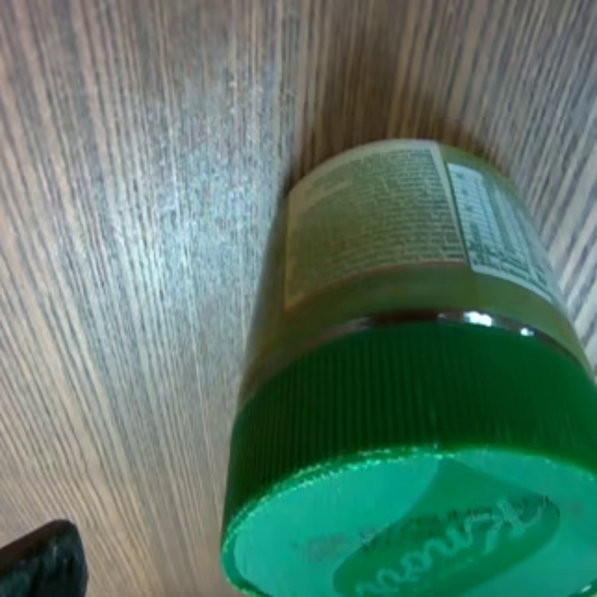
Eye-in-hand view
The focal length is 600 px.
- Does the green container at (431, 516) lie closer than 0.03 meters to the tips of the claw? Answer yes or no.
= yes
